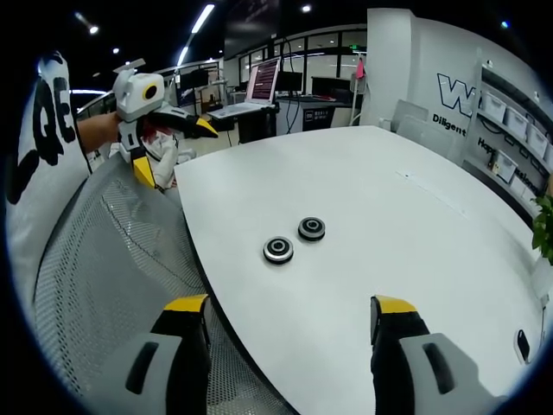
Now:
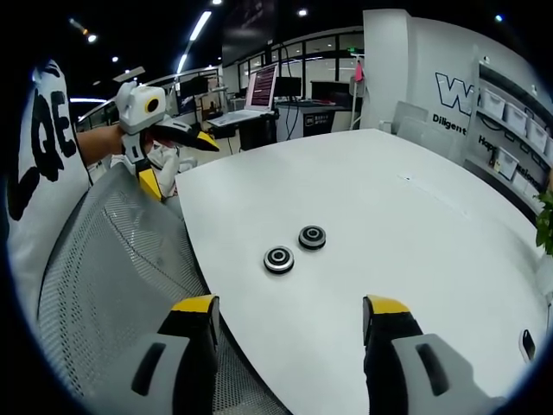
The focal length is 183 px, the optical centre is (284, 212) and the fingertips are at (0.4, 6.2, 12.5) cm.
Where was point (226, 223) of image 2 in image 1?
[225, 214]
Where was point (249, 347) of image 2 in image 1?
[248, 338]
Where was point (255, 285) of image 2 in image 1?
[254, 276]
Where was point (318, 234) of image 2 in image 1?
[317, 226]
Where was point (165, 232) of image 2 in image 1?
[163, 223]
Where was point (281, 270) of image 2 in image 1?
[280, 260]
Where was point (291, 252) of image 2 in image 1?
[291, 242]
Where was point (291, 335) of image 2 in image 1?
[290, 327]
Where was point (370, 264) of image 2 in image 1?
[369, 259]
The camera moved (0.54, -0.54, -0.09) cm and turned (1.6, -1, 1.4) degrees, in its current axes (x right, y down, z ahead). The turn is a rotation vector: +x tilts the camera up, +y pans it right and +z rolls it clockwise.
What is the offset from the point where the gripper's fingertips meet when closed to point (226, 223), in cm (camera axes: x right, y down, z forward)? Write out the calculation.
In image 1: (225, 214)
Lens distortion: small
Without the rotation = (225, 214) rotated by (-1.6, 1, -1.4) degrees = (229, 220)
Shift in x = 229 - 226 = 3 px, too small to triangulate
Depth ≈ 33.6 cm
Right of the camera ≈ -11.0 cm
Down from the camera ≈ 2.2 cm
Offset = (right, down, depth) - fingertips = (-11.0, 2.2, 33.6) - (0.4, 6.2, 12.5) = (-11.4, -4.0, 21.1) cm
If I closed now, would that point be between the fingertips? no
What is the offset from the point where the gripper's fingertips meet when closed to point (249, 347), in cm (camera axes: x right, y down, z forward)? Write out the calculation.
In image 1: (248, 338)
Lens distortion: too large to triangulate
Depth ≈ 16.6 cm
Right of the camera ≈ -4.1 cm
Down from the camera ≈ 15.6 cm
Offset = (right, down, depth) - fingertips = (-4.1, 15.6, 16.6) - (0.4, 6.2, 12.5) = (-4.5, 9.4, 4.1) cm
If I closed now, would that point be between the fingertips? no
